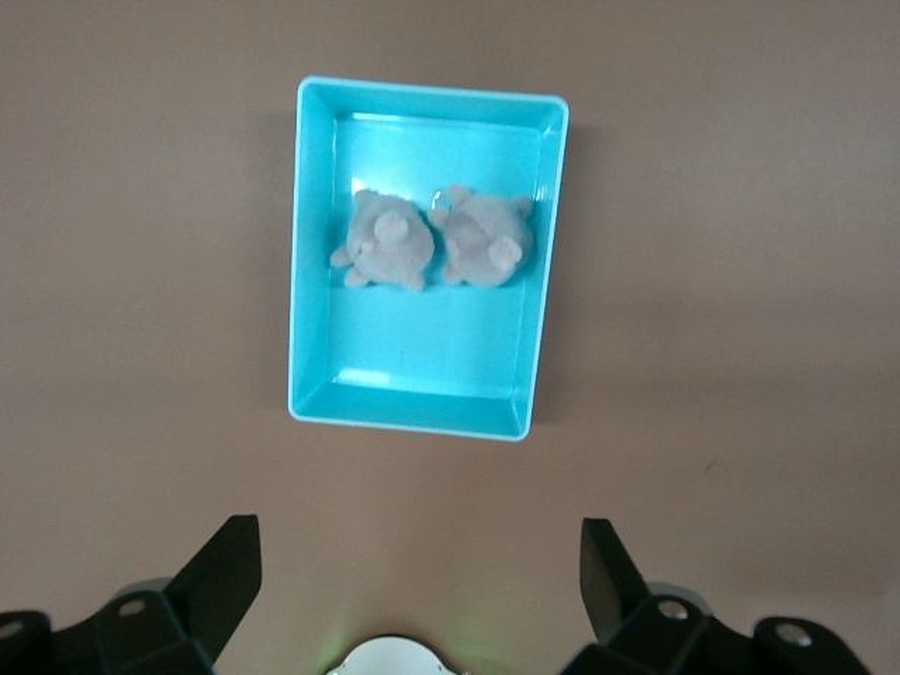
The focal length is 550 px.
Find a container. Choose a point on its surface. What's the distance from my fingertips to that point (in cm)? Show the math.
Where the fingertips would meet: at (420, 549), depth ≈ 16.4 cm
Container: at (318, 280), depth ≈ 57.9 cm
Forward = object depth - fingertip depth = 57.9 - 16.4 = 41.5 cm
Right of the fingertips ≈ -13.4 cm
Down from the fingertips ≈ -12.9 cm
Straight-line distance = √(forward² + right² + down²) = √(41.5² + (-13.4)² + (-12.9)²) = 45.5 cm
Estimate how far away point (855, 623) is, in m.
0.691
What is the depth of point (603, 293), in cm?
61.0
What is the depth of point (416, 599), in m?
0.696
